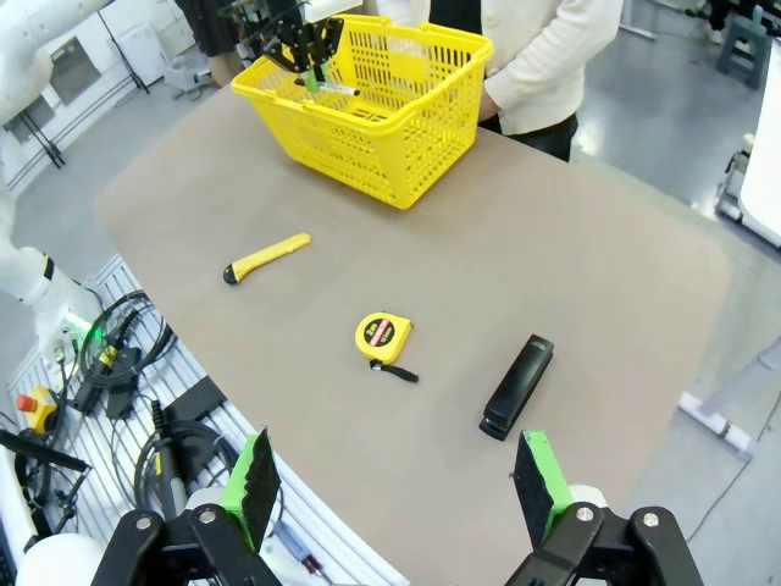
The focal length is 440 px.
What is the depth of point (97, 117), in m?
3.33
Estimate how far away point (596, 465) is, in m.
0.42
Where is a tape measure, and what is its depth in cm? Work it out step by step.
Pixel: (381, 335)
Opposite edges: (381, 313), (388, 371)
Span in pixels = √((388 - 381)² + (371 - 313)²) = 58 px
Real span ≈ 7.2 cm
Depth = focal length × real span / span in pixels = 440 × 7.2 / 58 = 54.6 cm
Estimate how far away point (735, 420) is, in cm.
116.9
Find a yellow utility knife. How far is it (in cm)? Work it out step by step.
Pixel: (245, 265)
Opposite edges: (224, 279), (305, 233)
Span in pixels = √((305 - 224)² + (279 - 233)²) = 93 px
Real span ≈ 14.3 cm
Depth = focal length × real span / span in pixels = 440 × 14.3 / 93 = 67.7 cm
